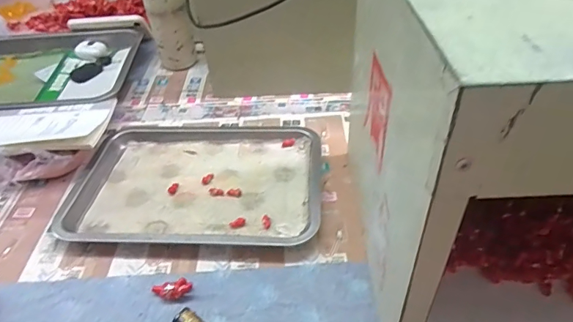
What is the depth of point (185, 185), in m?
0.530
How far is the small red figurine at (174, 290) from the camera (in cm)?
41.8
